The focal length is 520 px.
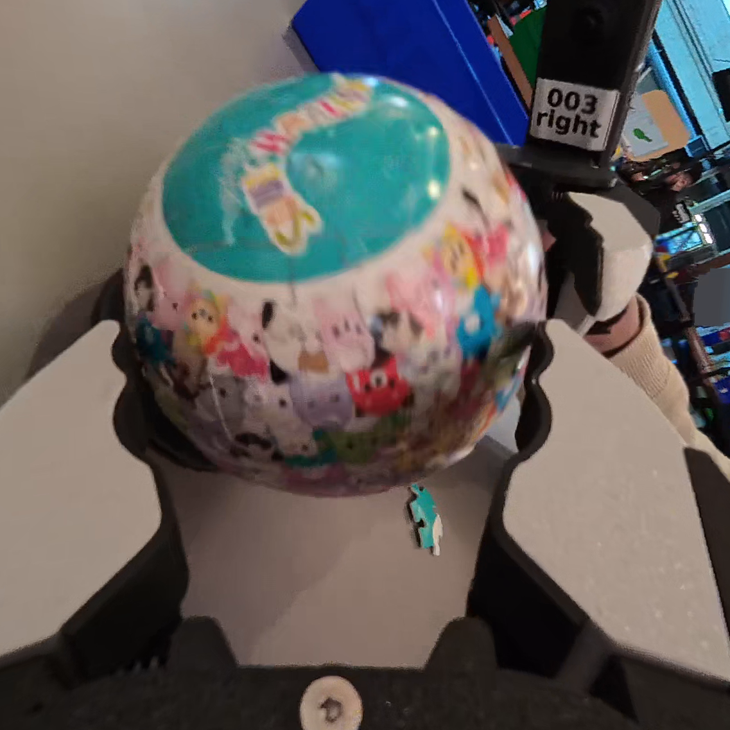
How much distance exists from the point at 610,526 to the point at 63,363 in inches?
3.93

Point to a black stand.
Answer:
(165, 437)

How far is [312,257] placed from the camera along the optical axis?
4.18 inches

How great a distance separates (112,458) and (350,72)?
0.414 metres

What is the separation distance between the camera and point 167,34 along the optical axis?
27.1 cm

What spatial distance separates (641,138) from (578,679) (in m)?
2.731

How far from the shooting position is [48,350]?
0.159m

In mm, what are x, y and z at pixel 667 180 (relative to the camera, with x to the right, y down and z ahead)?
(1747, -1087, 3101)

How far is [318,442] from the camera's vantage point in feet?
0.386

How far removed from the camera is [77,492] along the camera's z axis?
74 mm

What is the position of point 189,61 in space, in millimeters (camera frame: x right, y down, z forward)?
(-99, -169, 277)

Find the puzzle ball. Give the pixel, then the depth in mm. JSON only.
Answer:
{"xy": [332, 336], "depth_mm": 107}

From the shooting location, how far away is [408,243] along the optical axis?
109 mm

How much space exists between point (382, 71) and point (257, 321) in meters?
0.368

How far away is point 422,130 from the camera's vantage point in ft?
0.385

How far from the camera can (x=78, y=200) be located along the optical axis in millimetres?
187

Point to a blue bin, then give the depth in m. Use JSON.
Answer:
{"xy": [402, 29], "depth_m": 0.377}
